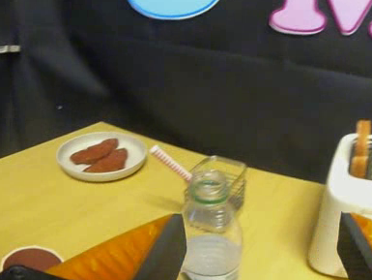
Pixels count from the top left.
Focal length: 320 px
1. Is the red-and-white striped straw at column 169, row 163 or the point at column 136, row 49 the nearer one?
I'd say the red-and-white striped straw at column 169, row 163.
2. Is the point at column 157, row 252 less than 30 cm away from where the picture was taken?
Yes
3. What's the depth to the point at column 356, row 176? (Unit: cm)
Close to 33.9 cm.
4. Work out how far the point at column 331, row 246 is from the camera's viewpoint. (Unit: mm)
Approximately 325 mm.
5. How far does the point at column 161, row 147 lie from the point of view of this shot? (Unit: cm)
It's about 79.3 cm away.
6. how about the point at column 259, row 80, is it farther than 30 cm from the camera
Yes
